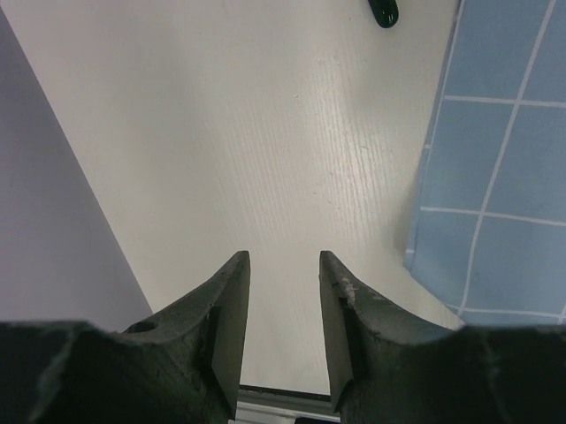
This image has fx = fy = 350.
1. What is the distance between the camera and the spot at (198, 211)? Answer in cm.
34.2 cm
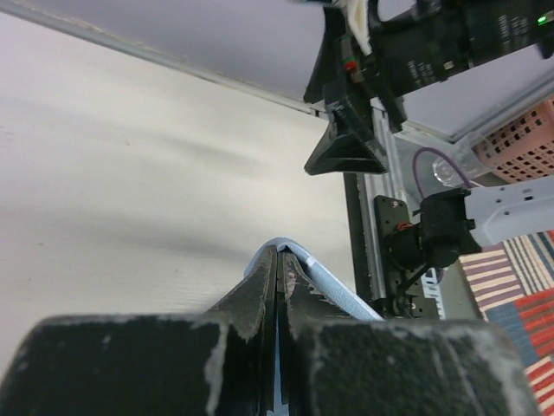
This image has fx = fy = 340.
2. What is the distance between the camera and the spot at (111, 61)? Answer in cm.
45.4 cm
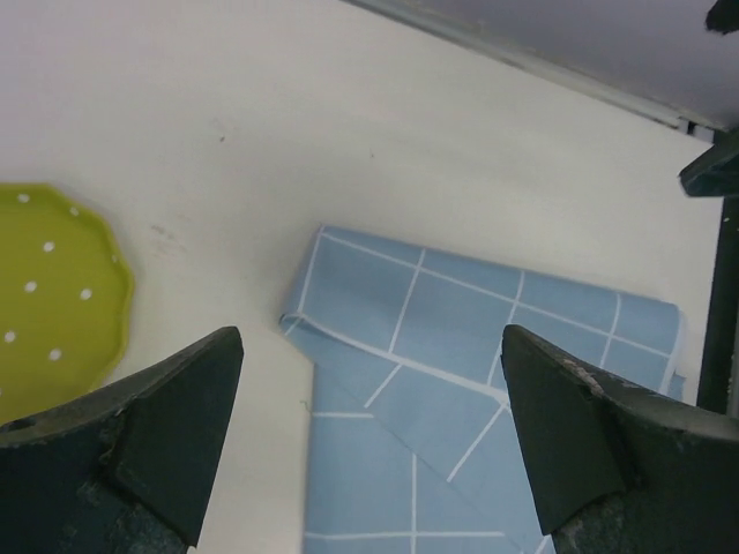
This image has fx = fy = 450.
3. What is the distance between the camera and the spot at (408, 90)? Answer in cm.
41.4 cm
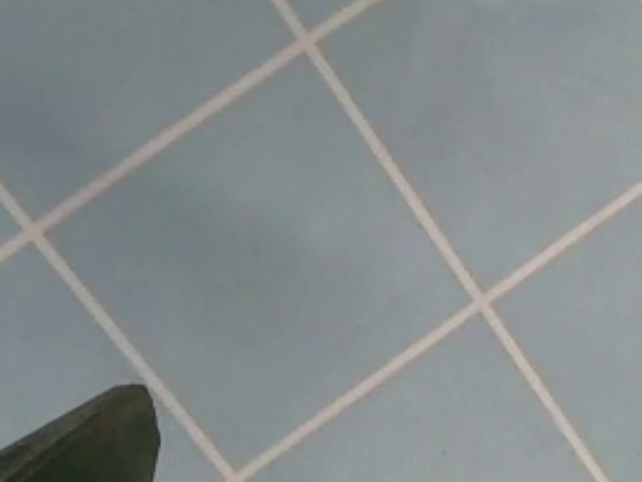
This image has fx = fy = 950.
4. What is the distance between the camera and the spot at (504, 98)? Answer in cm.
24.6 cm
